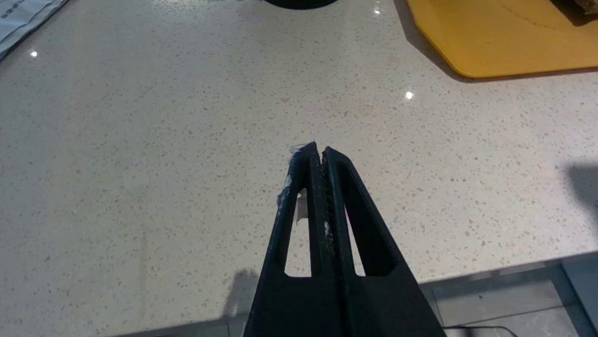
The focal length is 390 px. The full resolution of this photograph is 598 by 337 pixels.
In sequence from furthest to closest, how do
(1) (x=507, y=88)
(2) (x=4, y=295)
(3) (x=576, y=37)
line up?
(3) (x=576, y=37), (1) (x=507, y=88), (2) (x=4, y=295)

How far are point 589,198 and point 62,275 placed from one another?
0.482 metres

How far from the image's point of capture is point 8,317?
0.307 m

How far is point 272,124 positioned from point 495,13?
317mm

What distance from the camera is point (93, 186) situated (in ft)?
1.199

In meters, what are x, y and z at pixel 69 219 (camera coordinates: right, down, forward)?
(-0.213, 0.047, 0.349)

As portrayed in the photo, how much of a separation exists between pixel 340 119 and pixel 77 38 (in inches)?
13.13

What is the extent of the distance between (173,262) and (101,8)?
1.168 feet

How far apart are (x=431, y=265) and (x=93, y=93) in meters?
0.390

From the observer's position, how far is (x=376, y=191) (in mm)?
367

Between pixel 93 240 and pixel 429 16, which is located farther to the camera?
pixel 429 16

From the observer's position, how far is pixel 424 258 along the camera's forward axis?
0.337m

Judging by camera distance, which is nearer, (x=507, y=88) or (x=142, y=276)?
(x=142, y=276)

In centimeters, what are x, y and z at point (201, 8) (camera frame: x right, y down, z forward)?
(-12.4, -20.3, 48.9)

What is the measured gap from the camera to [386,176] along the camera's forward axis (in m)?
0.376

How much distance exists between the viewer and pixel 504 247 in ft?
1.126

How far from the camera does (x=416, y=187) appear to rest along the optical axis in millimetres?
370

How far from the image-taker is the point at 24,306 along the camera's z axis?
0.311 meters

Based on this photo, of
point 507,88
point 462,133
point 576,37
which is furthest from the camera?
point 576,37

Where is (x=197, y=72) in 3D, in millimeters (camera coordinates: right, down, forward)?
(-115, -109, 436)

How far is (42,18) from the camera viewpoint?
46.6 centimetres

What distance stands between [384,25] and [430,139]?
0.169 metres

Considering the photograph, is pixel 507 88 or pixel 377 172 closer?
pixel 377 172
